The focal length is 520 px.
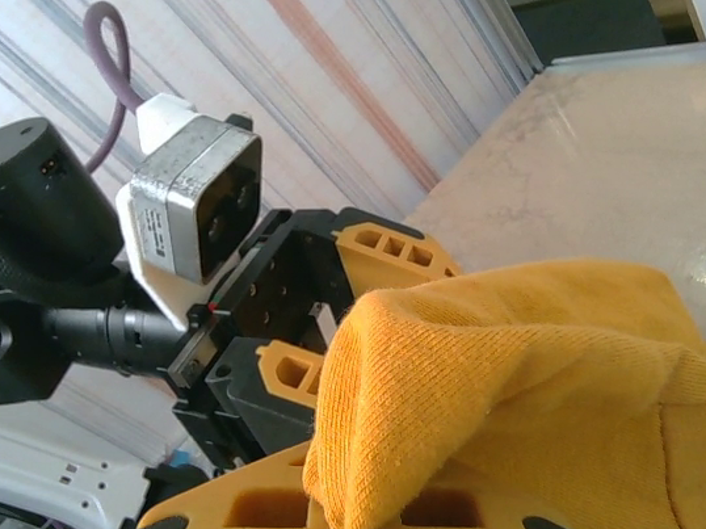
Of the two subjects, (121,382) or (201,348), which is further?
(121,382)

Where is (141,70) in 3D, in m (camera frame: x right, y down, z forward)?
(-0.273, -0.251, 0.665)

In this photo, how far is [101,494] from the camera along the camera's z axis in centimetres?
44.0

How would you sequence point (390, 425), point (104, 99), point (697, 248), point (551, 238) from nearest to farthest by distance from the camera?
point (390, 425) < point (697, 248) < point (551, 238) < point (104, 99)

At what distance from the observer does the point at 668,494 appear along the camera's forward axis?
0.110 metres

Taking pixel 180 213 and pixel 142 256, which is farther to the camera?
pixel 142 256

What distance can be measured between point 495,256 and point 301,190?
0.326m

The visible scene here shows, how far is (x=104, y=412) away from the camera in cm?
76.4

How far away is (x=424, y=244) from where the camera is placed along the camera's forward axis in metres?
0.221

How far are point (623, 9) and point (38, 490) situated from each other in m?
2.748

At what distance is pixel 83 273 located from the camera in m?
0.216

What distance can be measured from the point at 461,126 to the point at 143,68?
493 mm

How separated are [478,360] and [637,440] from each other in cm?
6.4

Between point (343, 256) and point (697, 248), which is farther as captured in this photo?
point (697, 248)

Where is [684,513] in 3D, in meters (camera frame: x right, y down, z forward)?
(0.071, 0.054, 0.110)

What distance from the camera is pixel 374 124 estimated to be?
80.6cm

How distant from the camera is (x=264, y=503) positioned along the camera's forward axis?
0.237 ft

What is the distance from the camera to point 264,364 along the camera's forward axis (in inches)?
6.70

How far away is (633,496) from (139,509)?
455 mm

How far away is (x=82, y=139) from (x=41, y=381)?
50.2cm

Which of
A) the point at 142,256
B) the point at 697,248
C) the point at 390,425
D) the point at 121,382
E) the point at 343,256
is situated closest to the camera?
the point at 390,425

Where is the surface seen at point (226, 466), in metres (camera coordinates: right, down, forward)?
(-0.051, 0.081, 0.207)

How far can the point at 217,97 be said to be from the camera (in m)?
0.709
